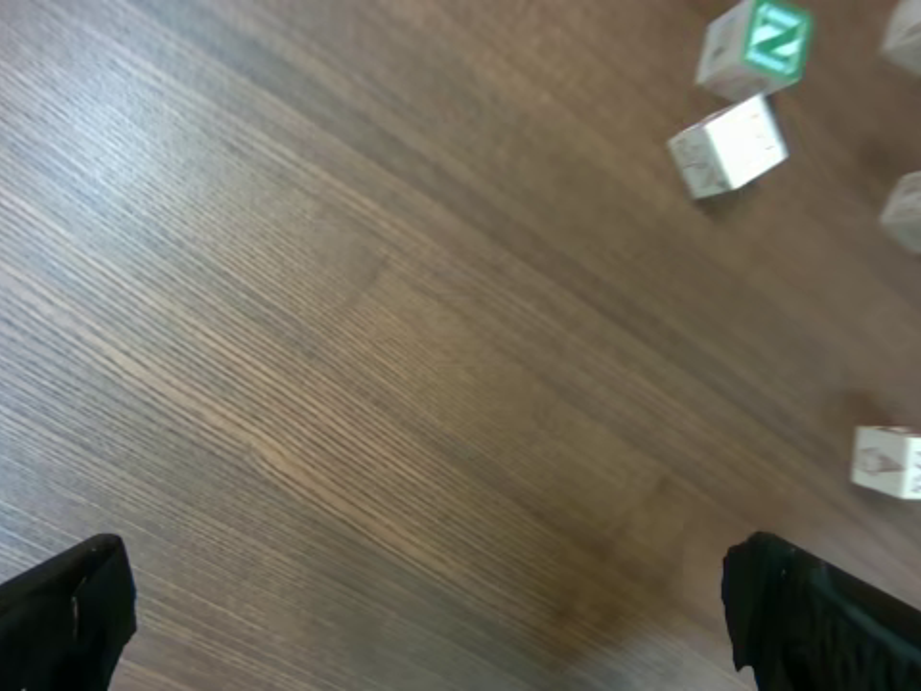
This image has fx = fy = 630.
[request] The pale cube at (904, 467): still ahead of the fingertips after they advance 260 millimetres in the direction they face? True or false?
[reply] false
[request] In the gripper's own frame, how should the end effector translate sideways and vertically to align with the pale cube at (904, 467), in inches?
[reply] right: 8.7, down: 4.2
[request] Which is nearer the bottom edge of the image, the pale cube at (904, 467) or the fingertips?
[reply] the fingertips
